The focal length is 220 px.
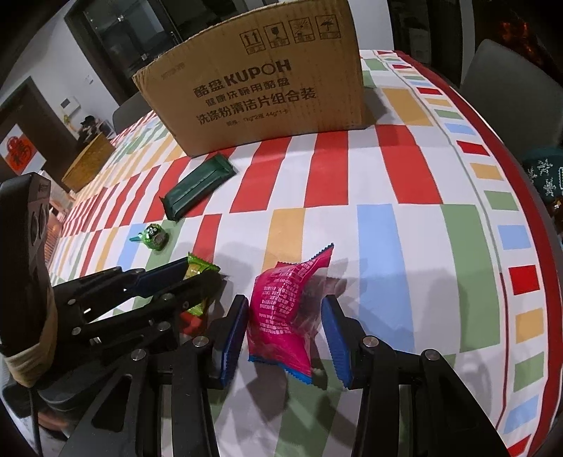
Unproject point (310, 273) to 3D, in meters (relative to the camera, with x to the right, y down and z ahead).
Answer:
(0.013, 0.016, 0.110)

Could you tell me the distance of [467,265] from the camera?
0.361 ft

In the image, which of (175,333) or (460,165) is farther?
(460,165)

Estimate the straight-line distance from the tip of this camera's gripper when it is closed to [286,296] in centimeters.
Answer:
2.9

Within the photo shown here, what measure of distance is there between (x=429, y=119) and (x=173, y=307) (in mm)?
310

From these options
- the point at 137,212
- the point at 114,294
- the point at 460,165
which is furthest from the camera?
the point at 137,212

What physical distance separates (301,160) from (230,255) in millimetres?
110

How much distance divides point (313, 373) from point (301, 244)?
8.8 cm

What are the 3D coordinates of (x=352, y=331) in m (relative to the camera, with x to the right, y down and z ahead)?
(0.030, 0.039, 0.086)

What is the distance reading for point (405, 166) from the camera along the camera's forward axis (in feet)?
0.533

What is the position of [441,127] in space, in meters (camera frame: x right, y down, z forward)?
(0.180, -0.132, 0.175)

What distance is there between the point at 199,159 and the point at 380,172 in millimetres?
221

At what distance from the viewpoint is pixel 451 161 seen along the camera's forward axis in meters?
0.151

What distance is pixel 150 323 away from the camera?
9.4 cm

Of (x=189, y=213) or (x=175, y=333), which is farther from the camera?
(x=189, y=213)

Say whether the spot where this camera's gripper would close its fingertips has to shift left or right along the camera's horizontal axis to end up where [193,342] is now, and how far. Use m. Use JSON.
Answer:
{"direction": "left", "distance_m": 0.037}

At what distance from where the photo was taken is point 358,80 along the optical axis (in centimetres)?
14.7

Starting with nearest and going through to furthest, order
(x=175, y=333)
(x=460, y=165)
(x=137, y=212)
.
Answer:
(x=175, y=333)
(x=460, y=165)
(x=137, y=212)

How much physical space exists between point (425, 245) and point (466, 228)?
0.042 m

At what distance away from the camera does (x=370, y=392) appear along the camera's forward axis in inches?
2.03

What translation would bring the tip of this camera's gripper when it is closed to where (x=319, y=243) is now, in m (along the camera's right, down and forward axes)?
(0.023, -0.035, 0.022)

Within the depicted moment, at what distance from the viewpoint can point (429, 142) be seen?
0.553 feet

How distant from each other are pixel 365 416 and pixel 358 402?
0.067m

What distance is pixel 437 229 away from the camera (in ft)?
0.424

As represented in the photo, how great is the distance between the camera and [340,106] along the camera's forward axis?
178 mm

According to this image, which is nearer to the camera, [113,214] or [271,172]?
[271,172]

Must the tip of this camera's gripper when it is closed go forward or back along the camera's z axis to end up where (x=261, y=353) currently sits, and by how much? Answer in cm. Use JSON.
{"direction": "back", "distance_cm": 2.0}
